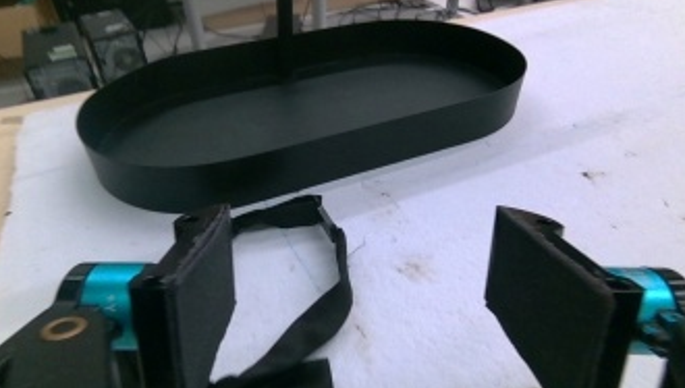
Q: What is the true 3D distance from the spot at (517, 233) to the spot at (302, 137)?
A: 21.5 centimeters
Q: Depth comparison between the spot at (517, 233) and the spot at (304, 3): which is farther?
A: the spot at (304, 3)
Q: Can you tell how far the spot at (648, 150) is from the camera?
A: 28.0 centimeters
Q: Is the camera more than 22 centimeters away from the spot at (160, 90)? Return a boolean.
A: true
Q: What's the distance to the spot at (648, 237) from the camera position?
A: 21.9 centimeters
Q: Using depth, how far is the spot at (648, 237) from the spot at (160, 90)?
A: 31.2 centimeters
